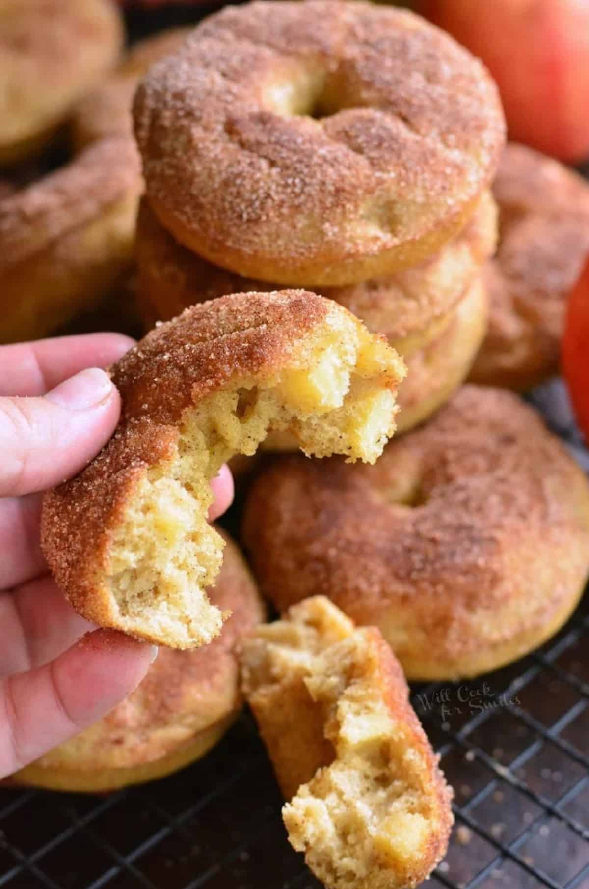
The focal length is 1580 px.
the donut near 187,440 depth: 29.2 cm
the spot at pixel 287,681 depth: 34.3 cm
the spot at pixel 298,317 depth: 28.2 cm
